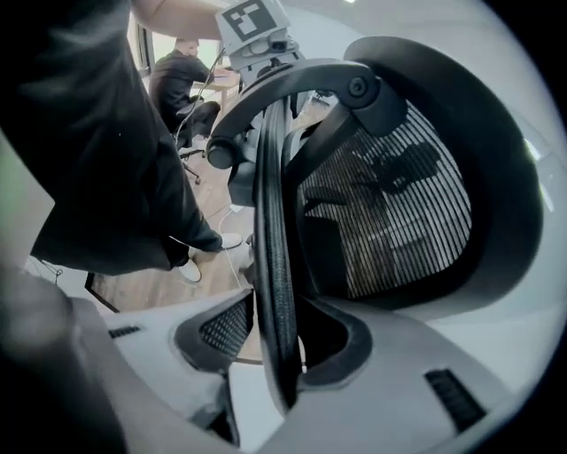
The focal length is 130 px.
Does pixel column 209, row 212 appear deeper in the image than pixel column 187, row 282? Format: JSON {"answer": true}
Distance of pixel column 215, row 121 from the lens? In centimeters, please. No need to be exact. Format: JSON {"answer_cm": 109}
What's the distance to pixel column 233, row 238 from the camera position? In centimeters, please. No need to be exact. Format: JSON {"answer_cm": 106}
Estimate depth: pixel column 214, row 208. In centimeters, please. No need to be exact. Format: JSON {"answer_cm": 114}
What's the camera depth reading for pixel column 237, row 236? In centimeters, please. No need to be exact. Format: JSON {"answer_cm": 108}
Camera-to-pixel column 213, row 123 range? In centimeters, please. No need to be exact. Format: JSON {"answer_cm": 109}
